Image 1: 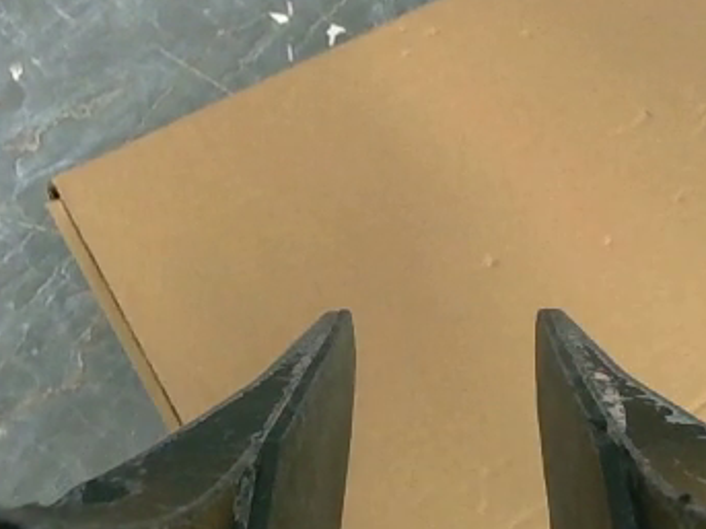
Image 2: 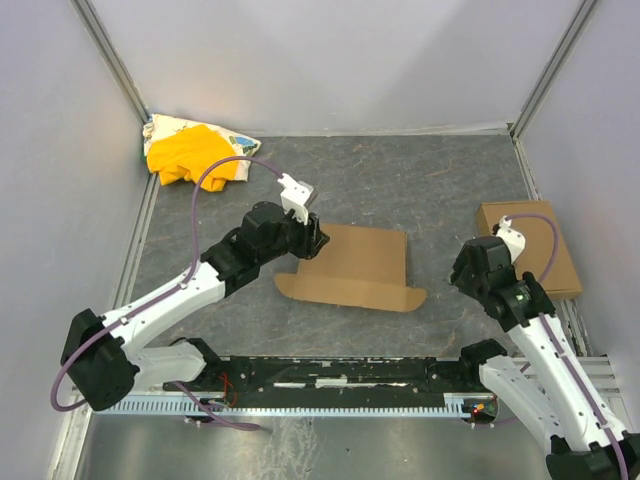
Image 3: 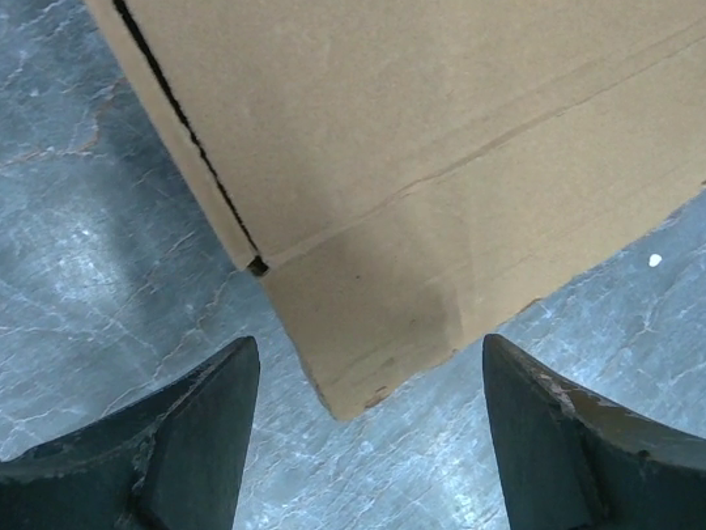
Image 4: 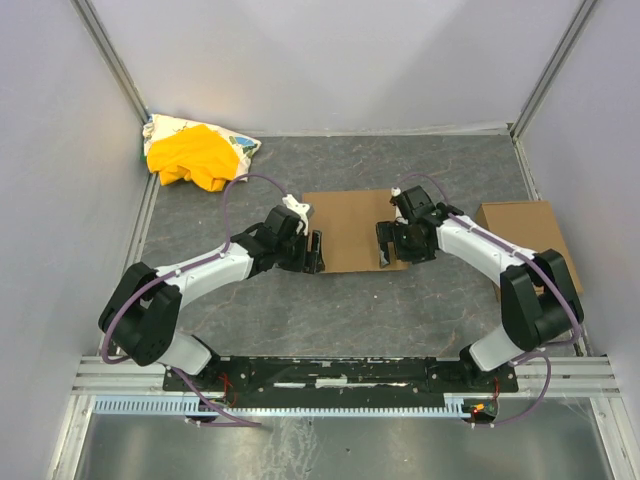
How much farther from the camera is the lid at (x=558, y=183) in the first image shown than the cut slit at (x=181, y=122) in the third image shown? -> 187 mm.
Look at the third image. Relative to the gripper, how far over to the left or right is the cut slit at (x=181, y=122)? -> 36 mm to the left.
